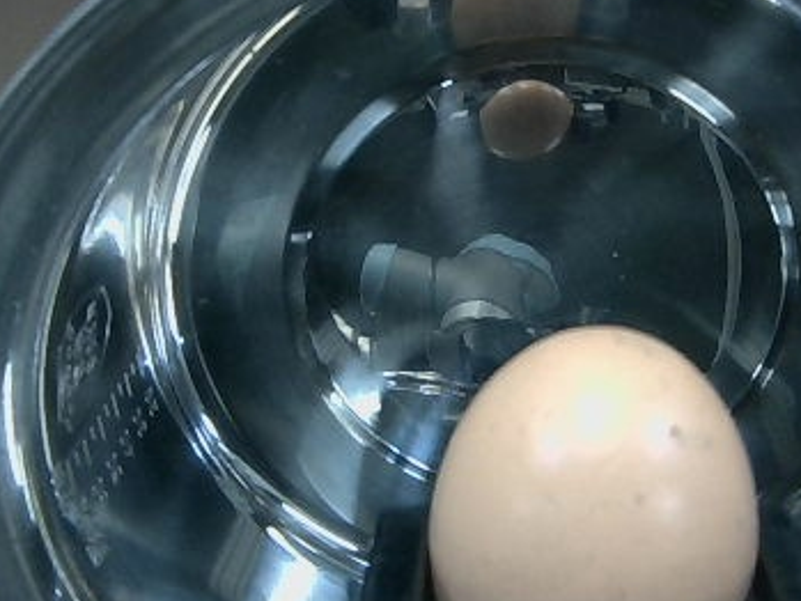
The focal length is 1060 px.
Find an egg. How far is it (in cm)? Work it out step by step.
Pixel: (593, 526)
Endpoints: (430, 529), (756, 529)
Size in pixels = 756 - 430 = 326 px
Real size ≈ 4.1 cm
Depth = focal length · real size / size in pixels = 1060 · 4.1 / 326 = 13.3 cm
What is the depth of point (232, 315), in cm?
27.8
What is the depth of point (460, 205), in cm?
27.9
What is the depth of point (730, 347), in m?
0.291
